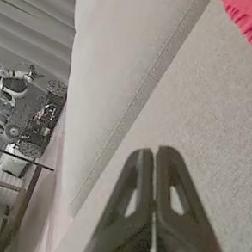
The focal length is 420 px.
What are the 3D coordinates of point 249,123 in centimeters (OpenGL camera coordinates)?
(7.6, 0.1, -25.7)

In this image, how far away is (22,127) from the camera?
11.875 ft

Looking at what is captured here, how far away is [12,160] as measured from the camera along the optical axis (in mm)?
3913

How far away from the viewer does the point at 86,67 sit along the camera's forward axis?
0.990 meters

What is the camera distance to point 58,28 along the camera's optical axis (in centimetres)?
392.6

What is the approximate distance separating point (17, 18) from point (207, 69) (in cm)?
377.2

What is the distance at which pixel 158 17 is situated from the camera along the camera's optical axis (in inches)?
26.85

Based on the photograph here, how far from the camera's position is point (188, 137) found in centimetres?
32.1

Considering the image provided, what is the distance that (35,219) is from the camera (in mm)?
2685

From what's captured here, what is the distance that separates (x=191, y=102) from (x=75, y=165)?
0.484 m

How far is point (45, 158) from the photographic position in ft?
11.210

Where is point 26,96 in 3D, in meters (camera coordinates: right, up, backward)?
(-0.849, 0.256, -3.684)

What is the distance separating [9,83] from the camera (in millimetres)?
3658

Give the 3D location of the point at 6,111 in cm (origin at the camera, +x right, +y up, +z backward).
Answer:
(-105.5, 12.8, -382.7)

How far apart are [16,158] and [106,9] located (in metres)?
2.918
